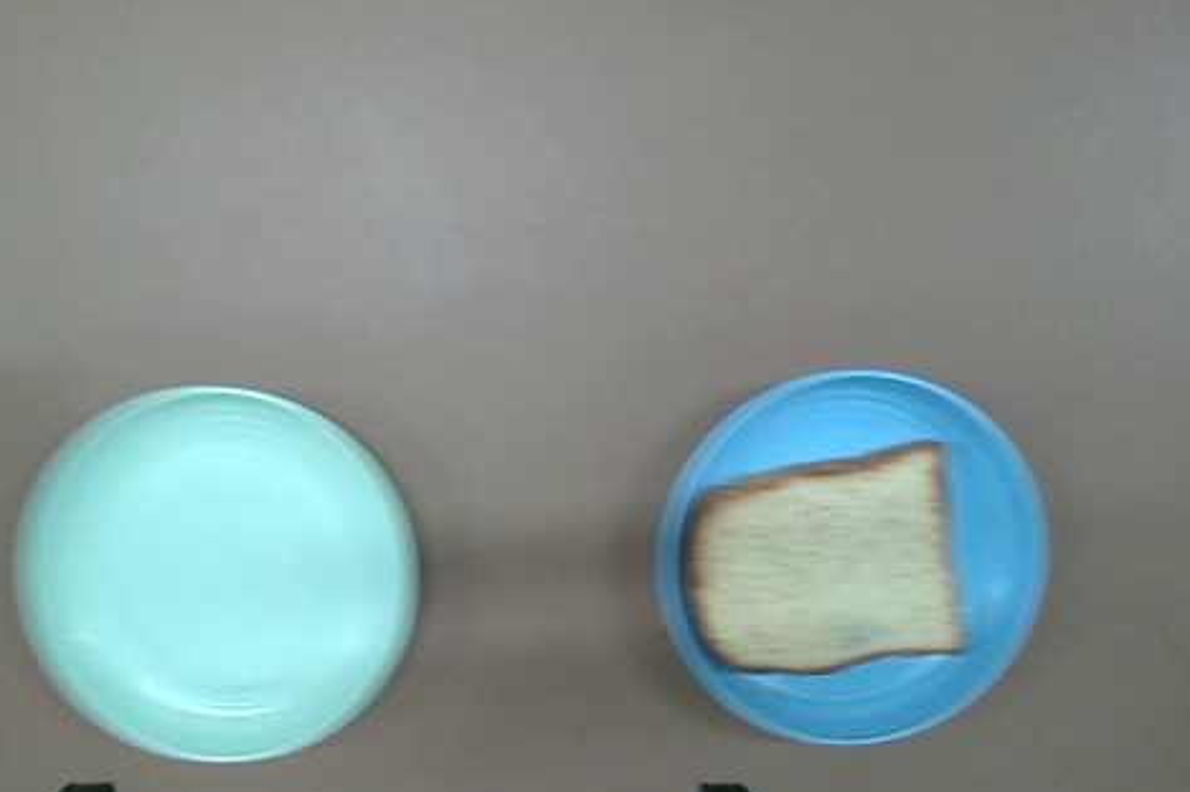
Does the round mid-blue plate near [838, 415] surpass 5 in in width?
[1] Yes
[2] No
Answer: 1
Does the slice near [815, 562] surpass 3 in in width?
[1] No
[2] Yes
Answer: 2
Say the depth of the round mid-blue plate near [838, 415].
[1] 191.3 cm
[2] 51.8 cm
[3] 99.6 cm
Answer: 2
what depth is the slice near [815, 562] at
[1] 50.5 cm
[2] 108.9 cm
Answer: 1
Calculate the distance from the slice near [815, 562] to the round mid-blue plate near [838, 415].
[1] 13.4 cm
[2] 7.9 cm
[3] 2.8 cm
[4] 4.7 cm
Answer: 2
